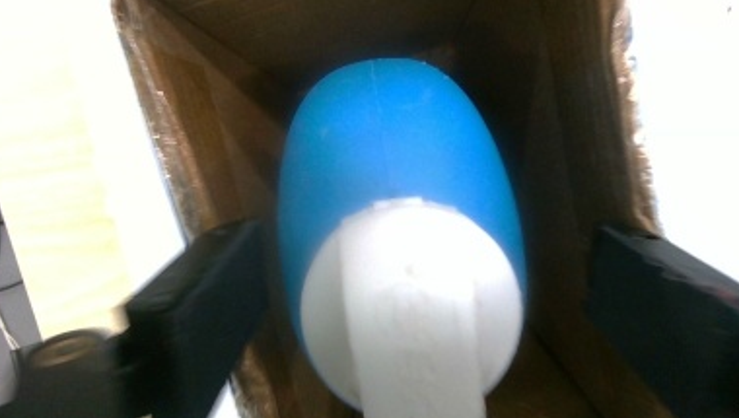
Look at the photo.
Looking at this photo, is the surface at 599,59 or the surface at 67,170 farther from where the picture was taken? The surface at 67,170 is the more distant one.
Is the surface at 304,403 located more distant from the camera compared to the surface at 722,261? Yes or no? no
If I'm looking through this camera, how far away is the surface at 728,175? The camera is 0.240 m from the surface at 728,175.
